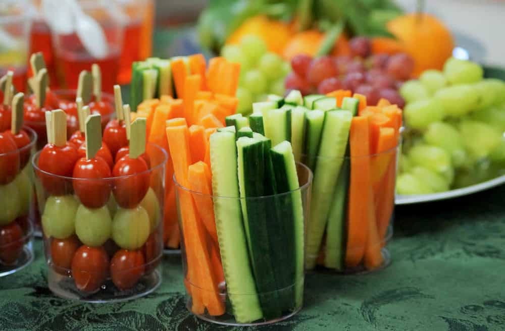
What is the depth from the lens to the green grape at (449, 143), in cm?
86.2
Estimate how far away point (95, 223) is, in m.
0.736
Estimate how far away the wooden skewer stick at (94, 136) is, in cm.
72.5
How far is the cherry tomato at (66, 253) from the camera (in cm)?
74.8
